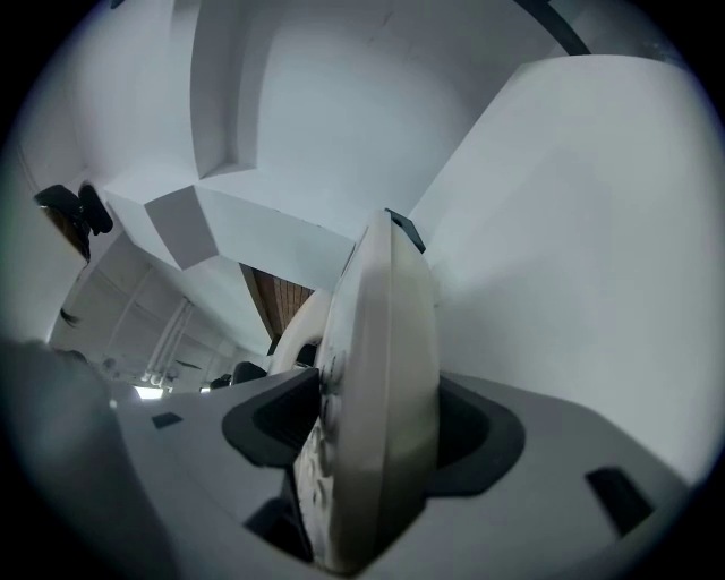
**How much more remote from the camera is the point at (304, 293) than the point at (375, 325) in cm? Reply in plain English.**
The depth of the point at (304, 293) exceeds that of the point at (375, 325) by 118.5 centimetres.

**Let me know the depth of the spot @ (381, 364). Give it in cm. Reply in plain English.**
The z-distance from the camera to the spot @ (381, 364) is 6.1 centimetres.

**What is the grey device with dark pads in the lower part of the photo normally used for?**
It is normally used for grasping and holding objects.

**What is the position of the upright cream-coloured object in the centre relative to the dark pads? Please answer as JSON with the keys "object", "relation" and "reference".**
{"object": "cream-coloured object", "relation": "between", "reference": "dark pads"}

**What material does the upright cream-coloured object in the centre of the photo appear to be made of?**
Hard plastic

